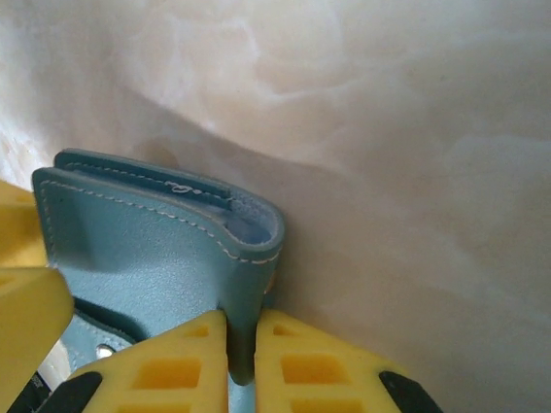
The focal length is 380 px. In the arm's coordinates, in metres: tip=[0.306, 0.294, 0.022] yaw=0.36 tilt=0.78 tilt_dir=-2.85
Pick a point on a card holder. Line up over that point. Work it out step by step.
Card holder: at (154, 245)
Going straight down, the gripper lands at: (269, 310)
Offset right in the picture ≈ -0.019 m
Offset up in the picture ≈ 0.020 m
Picture right, in the arm's axes = (cos(yaw), sin(yaw)) = (cos(0.36), sin(0.36)) = (0.936, 0.352)
Picture up, in the arm's axes = (-sin(yaw), cos(yaw)) = (-0.352, 0.936)
Move = offset right × picture right + offset up × picture up = -0.019 × (0.936, 0.352) + 0.020 × (-0.352, 0.936) = (-0.025, 0.012) m
Target = tip + move = (0.306, 0.294) + (-0.025, 0.012) = (0.281, 0.306) m
Length of the move = √((-0.025)² + 0.012²) = 0.028 m
Already lined up (within 0.02 m)? 0.028 ≥ 0.02, so no
